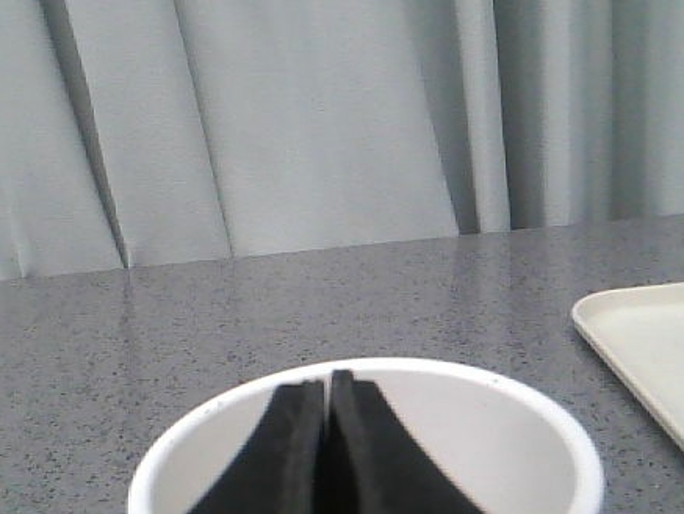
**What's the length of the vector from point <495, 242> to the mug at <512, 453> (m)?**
About 0.439 m apart.

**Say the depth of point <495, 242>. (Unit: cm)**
It's roughly 61.3 cm from the lens.

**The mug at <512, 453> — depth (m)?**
Looks like 0.186 m.

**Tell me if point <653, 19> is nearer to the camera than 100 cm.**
yes

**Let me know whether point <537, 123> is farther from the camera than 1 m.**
no

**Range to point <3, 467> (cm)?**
About 34.7 cm.

